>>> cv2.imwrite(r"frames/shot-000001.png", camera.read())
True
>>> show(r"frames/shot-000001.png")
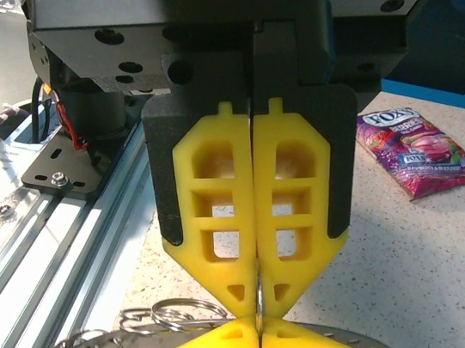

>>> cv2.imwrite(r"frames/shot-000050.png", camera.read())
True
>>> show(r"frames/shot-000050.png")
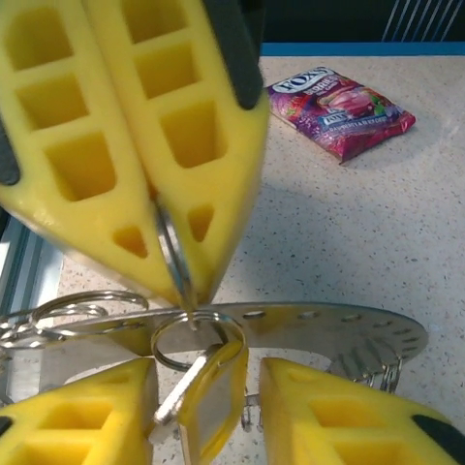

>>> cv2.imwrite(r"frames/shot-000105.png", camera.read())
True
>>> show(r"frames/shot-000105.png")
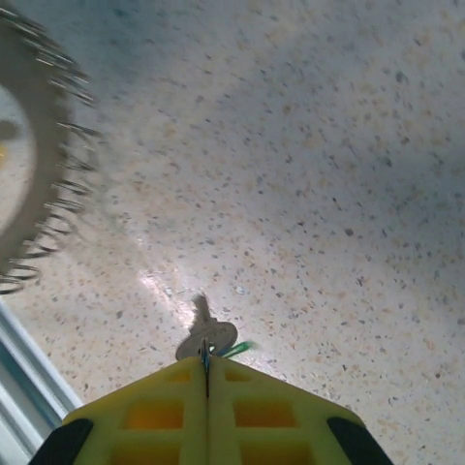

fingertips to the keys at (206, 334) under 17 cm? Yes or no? Yes.
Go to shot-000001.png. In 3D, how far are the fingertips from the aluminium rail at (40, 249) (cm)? 25.3 cm.
